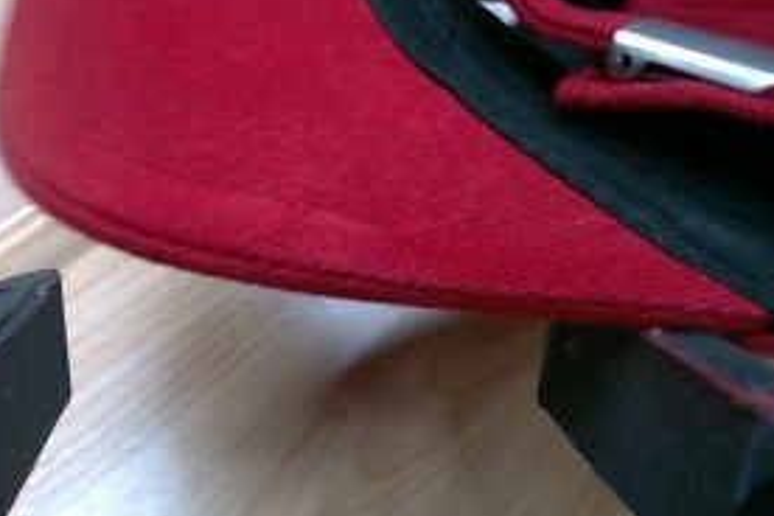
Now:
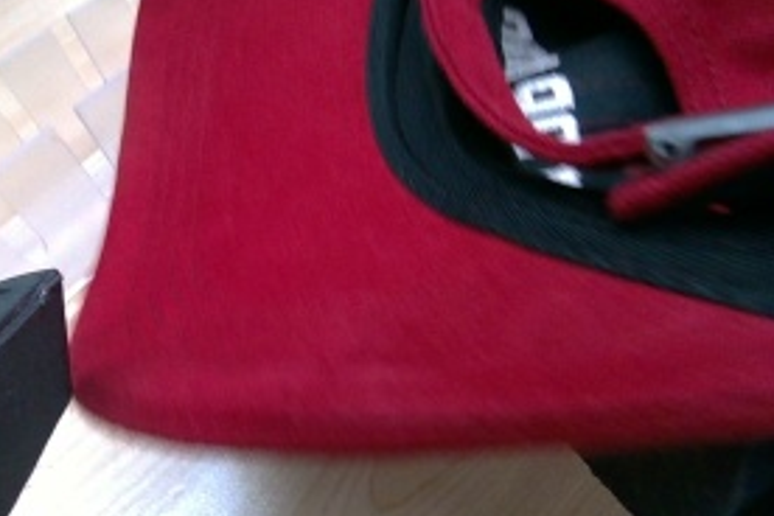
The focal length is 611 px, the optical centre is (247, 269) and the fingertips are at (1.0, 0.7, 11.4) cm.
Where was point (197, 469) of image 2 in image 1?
[158, 421]
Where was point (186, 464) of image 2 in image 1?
[145, 414]
